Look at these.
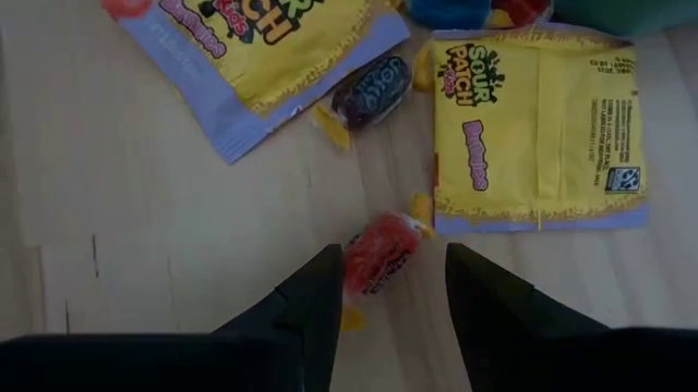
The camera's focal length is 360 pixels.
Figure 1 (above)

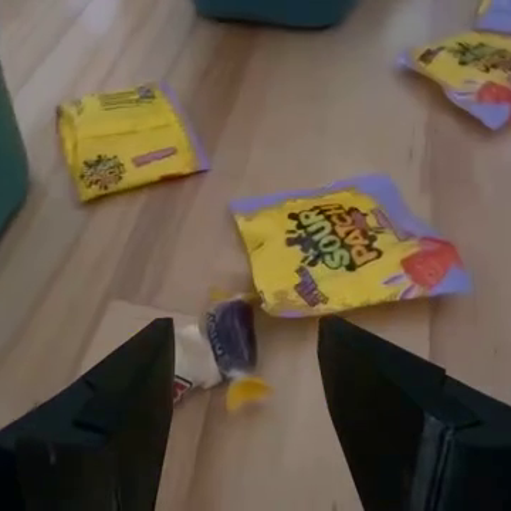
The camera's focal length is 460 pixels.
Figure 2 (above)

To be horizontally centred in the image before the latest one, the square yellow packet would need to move left.
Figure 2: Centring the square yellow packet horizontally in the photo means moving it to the right.
